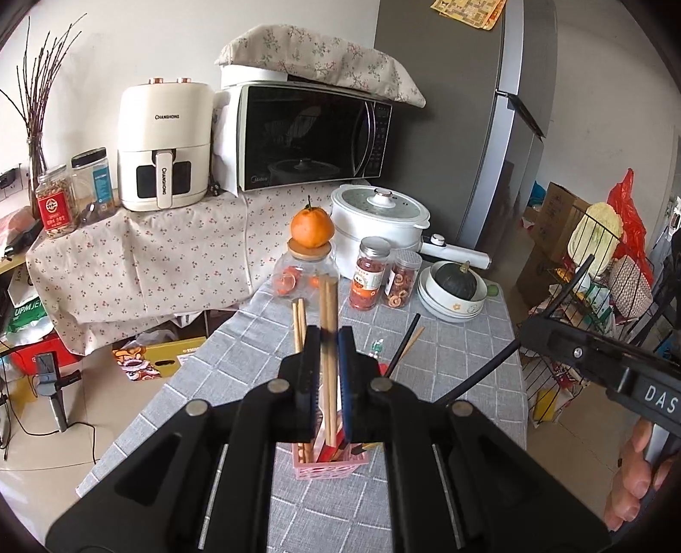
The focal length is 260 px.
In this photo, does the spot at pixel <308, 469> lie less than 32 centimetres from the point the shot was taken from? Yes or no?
Yes.

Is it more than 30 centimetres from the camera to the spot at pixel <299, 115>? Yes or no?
Yes.

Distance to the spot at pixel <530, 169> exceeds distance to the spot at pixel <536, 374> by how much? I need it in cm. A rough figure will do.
Approximately 38 centimetres.

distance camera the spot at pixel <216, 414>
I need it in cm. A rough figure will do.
Approximately 6 centimetres.

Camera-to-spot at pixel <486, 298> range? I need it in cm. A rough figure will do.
Approximately 64 centimetres.

